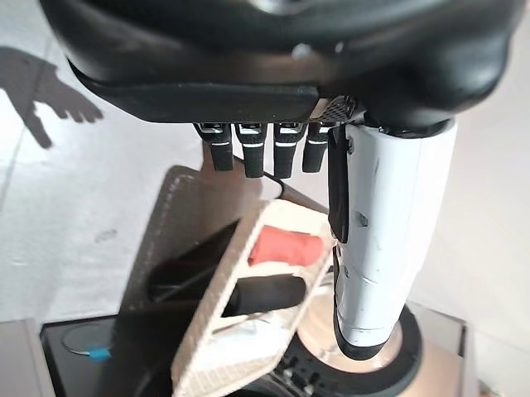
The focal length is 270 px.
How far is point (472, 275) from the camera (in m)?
1.816
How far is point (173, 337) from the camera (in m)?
0.602
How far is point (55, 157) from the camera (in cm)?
49.9
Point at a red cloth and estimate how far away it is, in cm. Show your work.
Pixel: (296, 248)
Edge pixels: (285, 261), (286, 230)
Span in pixels = sqrt((286 - 285)**2 + (261 - 230)**2) = 31 px
Actual span ~ 5.8 cm
Distance from the camera = focal length * actual span / span in pixels = 270 * 5.8 / 31 = 50.5 cm
